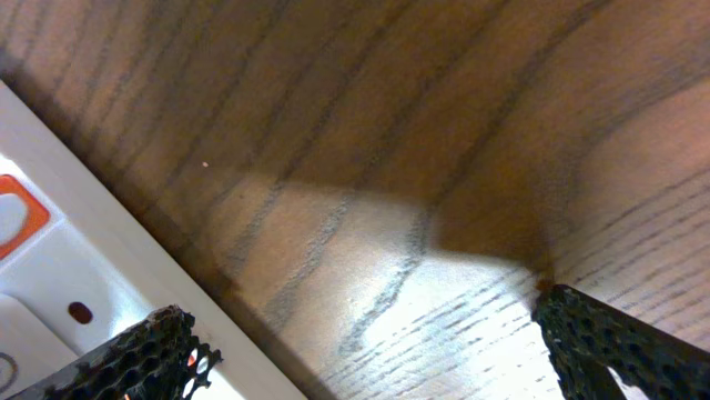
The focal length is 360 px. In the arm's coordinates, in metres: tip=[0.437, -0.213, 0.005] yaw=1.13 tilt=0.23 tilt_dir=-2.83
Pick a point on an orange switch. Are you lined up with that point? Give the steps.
Orange switch: pixel (33, 220)
Spot straight below the gripper: (358, 304)
Offset right in the picture ~ -0.081 m
Offset up in the picture ~ 0.028 m
Picture right, in the arm's axes = (cos(yaw), sin(yaw)) = (cos(1.13), sin(1.13)) = (0.427, 0.904)
Picture up, in the arm's axes = (-sin(yaw), cos(yaw)) = (-0.904, 0.427)
Move = offset right * picture right + offset up * picture up = -0.081 * (0.427, 0.904) + 0.028 * (-0.904, 0.427) = (-0.060, -0.061) m
New position = tip + move = (0.437, -0.213) + (-0.060, -0.061) = (0.377, -0.274) m
Distance to move = sqrt((-0.060)**2 + (-0.061)**2) = 0.086 m
Lined up (within 0.02 m)? 0.086 >= 0.02, so no
